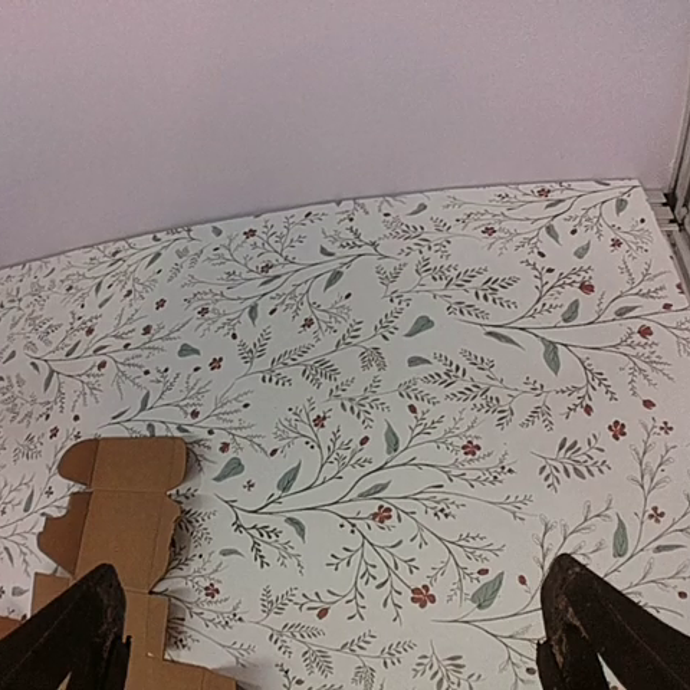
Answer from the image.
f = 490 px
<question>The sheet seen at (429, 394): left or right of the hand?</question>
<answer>right</answer>
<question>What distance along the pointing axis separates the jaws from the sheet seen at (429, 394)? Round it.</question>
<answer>31 cm</answer>
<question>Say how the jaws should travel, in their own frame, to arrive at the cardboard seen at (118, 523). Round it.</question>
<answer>left by 21 cm, down by 26 cm, forward by 26 cm</answer>
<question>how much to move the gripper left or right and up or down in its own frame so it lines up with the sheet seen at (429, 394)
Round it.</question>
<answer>right by 9 cm, down by 13 cm</answer>
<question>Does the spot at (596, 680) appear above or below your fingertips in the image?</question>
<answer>below</answer>
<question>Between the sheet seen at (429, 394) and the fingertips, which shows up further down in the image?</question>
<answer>the fingertips</answer>
